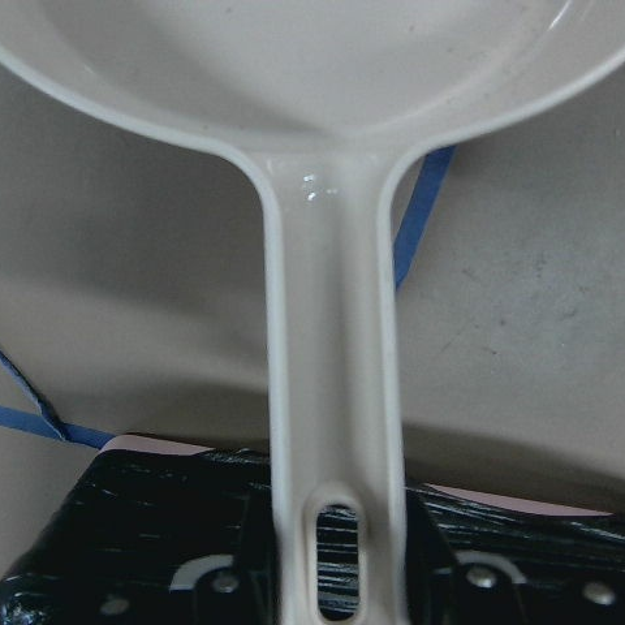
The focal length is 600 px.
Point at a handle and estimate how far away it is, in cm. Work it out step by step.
Position in the image: (336, 419)
Edge pixels: (270, 393), (396, 387)
Apparent size = √((396 - 270)² + (393 - 387)²) = 126 px
Physical size ≈ 3.1 cm
Depth = focal length · physical size / apparent size = 600 · 3.1 / 126 = 14.8 cm
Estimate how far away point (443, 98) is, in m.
0.161
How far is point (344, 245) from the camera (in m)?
0.149
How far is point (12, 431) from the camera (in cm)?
27.4
